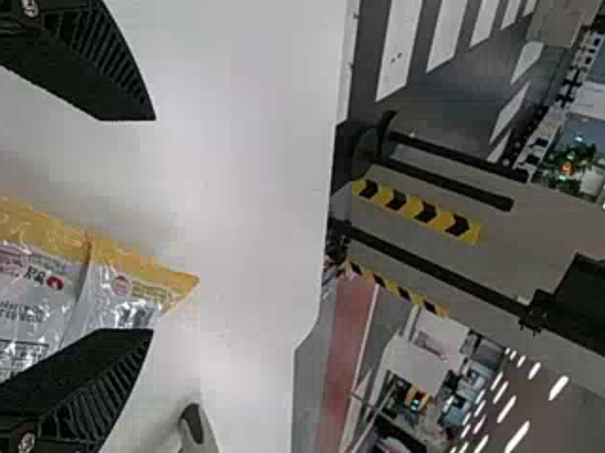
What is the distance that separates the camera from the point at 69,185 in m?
0.260

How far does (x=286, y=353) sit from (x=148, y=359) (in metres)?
0.342

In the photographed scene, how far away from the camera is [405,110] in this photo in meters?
2.854

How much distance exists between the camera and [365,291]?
3.955m

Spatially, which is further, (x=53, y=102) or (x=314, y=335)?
(x=314, y=335)

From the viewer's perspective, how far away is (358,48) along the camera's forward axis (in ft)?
6.501

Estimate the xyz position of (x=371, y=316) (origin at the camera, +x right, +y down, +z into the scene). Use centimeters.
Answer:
(76.9, 100.5, 460.1)

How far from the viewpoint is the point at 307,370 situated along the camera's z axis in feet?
11.235

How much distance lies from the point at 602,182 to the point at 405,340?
8.553 m

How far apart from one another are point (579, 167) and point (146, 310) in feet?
36.568

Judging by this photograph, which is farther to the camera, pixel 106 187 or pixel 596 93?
pixel 596 93

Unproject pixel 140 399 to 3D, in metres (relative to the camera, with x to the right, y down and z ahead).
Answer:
(-0.164, 0.175, 0.411)

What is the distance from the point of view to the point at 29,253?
248mm

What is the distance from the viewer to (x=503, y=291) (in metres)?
2.294

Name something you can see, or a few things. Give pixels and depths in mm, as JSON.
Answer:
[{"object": "yellow bag", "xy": [16, 291], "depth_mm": 247}]

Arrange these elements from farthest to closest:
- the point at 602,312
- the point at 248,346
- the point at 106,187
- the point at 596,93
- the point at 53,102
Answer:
1. the point at 596,93
2. the point at 602,312
3. the point at 248,346
4. the point at 106,187
5. the point at 53,102

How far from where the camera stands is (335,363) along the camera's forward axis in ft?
13.642

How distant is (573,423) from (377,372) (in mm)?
2769
